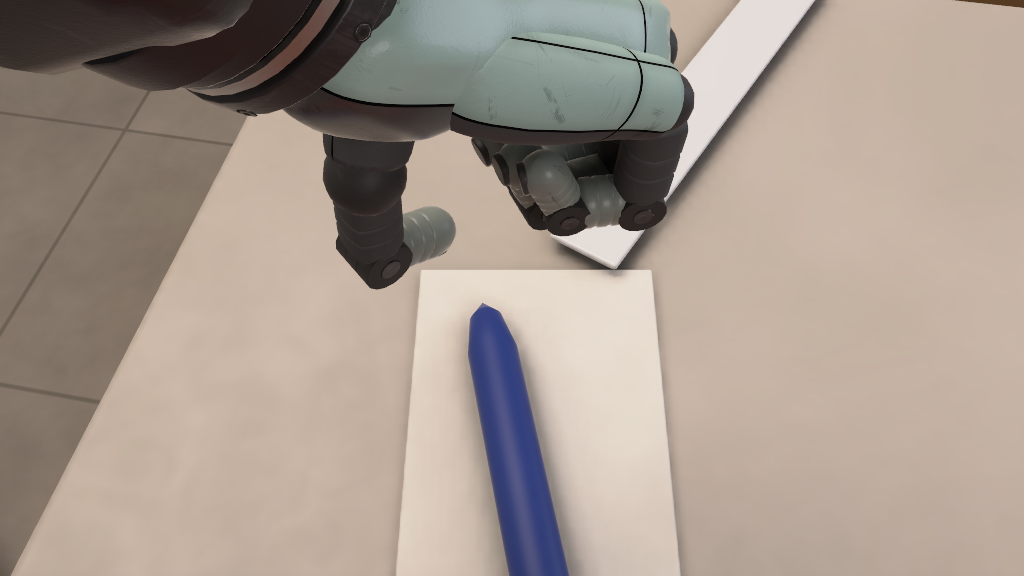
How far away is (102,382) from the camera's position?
1.331m

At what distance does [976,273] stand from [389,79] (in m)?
0.408

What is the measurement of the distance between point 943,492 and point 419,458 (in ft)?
0.764

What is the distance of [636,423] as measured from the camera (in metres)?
0.440

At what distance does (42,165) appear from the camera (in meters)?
1.579

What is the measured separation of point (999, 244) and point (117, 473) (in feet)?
1.490

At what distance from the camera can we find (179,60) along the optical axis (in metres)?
0.155

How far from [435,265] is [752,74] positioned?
0.227 meters

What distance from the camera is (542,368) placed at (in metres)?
0.458

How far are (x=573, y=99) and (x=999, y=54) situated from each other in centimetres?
49.2

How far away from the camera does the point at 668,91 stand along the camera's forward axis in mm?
220

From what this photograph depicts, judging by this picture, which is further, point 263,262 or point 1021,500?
point 263,262

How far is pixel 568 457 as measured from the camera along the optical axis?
430 mm

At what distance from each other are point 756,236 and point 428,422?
0.664 ft

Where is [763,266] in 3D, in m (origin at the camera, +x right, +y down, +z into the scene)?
(0.131, -0.011, 0.496)

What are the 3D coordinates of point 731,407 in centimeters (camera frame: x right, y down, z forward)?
(10.3, 5.6, 44.7)

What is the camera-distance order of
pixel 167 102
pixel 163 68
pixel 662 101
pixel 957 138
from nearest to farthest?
pixel 163 68 < pixel 662 101 < pixel 957 138 < pixel 167 102

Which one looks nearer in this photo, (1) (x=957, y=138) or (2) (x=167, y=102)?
(1) (x=957, y=138)

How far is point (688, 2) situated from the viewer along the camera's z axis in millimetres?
624

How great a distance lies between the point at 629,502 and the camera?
0.417 m

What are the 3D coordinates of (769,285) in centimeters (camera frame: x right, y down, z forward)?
(13.2, -0.1, 48.8)

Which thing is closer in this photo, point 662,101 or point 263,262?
point 662,101

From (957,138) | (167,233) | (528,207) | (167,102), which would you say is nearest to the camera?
(528,207)
